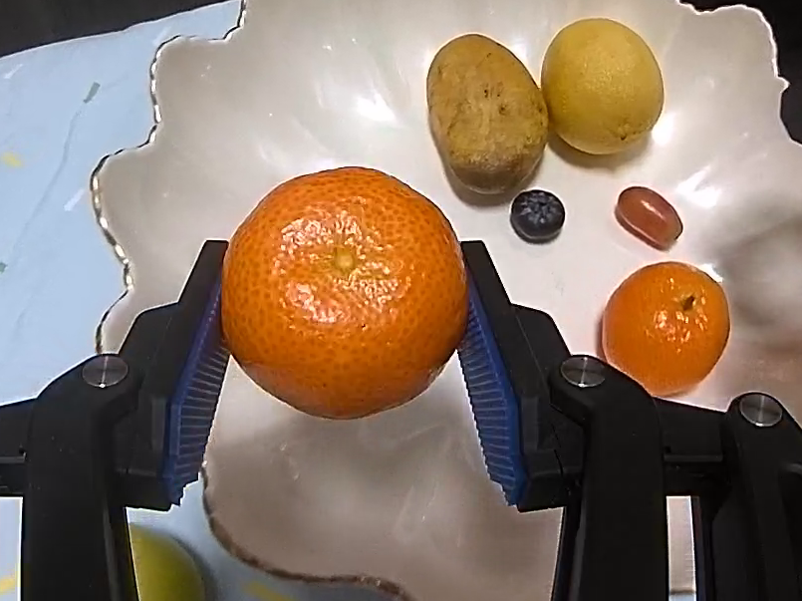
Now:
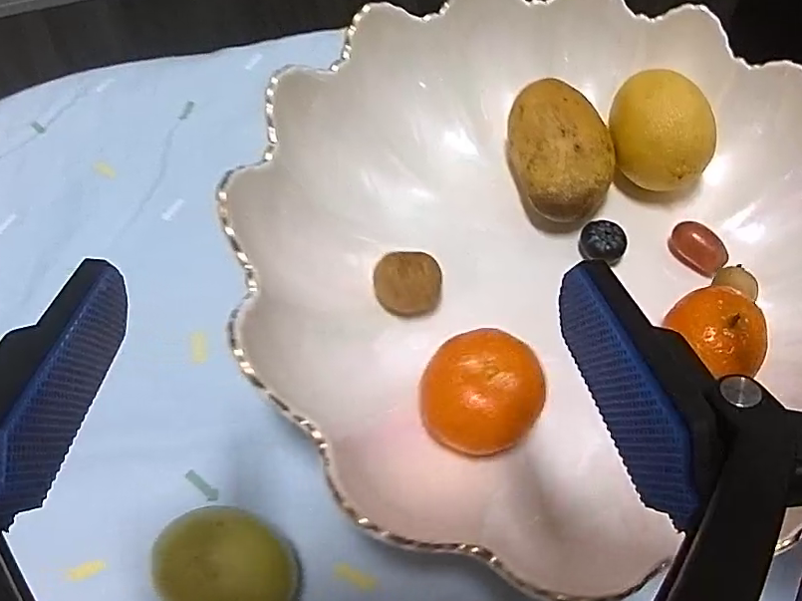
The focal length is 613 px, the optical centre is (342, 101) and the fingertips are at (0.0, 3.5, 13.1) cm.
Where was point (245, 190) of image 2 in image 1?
[122, 177]
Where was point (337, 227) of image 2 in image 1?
[234, 209]
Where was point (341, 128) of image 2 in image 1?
[240, 100]
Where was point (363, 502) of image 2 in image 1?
[241, 531]
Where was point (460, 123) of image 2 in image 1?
[376, 88]
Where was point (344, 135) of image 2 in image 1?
[244, 108]
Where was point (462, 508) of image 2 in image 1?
[363, 532]
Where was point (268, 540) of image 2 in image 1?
[170, 557]
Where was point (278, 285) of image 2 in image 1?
[162, 279]
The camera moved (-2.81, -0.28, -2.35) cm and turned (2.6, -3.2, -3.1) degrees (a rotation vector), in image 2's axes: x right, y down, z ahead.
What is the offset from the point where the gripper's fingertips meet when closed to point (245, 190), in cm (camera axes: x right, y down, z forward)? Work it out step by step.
In image 1: (122, 177)
Lens distortion: too large to triangulate
Estimated depth ~ 22.2 cm
Right of the camera = (x - centre x) * depth / focal length = (245 - 342) * 22.2 / 613 = -3.5 cm
Down from the camera = (y - centre y) * depth / focal length = (190 - 101) * 22.2 / 613 = 3.2 cm
Offset = (right, down, depth) - fingertips = (-3.5, 3.2, 22.2) - (0.0, 3.5, 13.1) = (-3.5, -0.3, 9.1) cm
Between the fingers? no
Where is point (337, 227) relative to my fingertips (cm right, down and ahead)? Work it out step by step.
In image 1: (234, 209)
Lens distortion: small
Without the rotation = (234, 209) rotated by (-2.6, 3.2, 3.1) degrees = (262, 232)
Parallax in x = 262 - 337 = -75 px
Pixels from centre = 262 - 342 = -80 px
Depth = (focal length * move right - pixels from centre * move ahead) / parallax = (613 * (-2.81) - (-80) * (-2.35)) / (-75) = (-1722.53 - 188) / (-75) = -1910.53 / (-75) = 25.5 cm
Right of the camera = (x - centre x) * depth / focal length = (337 - 342) * 25.5 / 613 = -0.2 cm
Down from the camera = (y - centre y) * depth / focal length = (227 - 101) * 25.5 / 613 = 5.2 cm
Offset = (right, down, depth) - fingertips = (-0.2, 5.2, 25.5) - (0.0, 3.5, 13.1) = (-0.2, 1.7, 12.4) cm
Between the fingers? no
